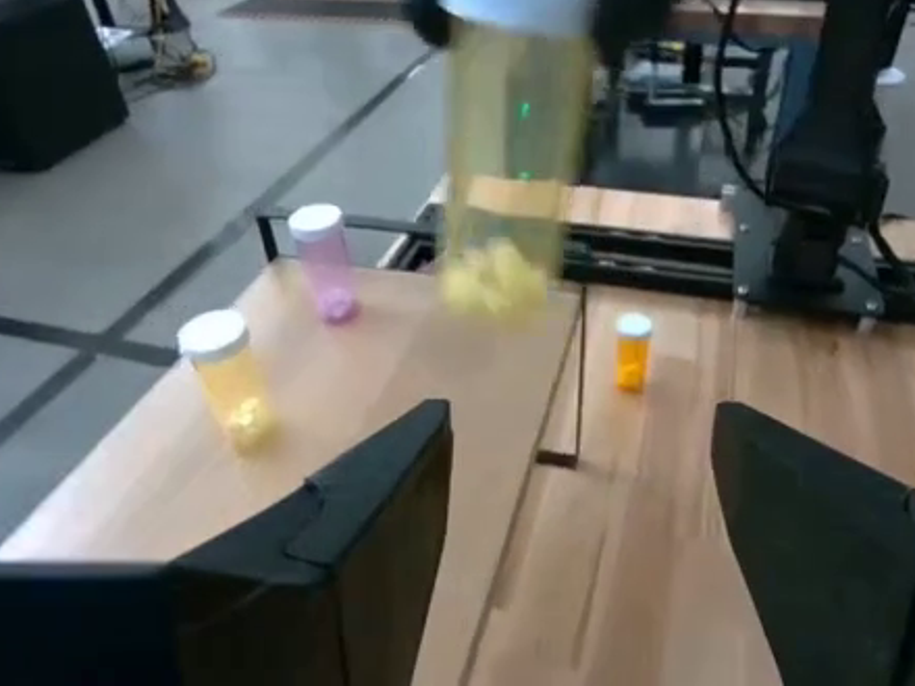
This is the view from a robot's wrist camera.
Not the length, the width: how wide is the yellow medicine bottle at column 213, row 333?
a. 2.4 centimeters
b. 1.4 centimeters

a.

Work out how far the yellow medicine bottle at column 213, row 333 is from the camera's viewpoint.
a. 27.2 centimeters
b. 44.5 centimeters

a.

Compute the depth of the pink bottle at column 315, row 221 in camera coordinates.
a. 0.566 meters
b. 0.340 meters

b.

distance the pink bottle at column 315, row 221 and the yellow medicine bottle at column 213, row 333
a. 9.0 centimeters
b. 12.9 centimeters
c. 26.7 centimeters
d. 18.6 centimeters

a.

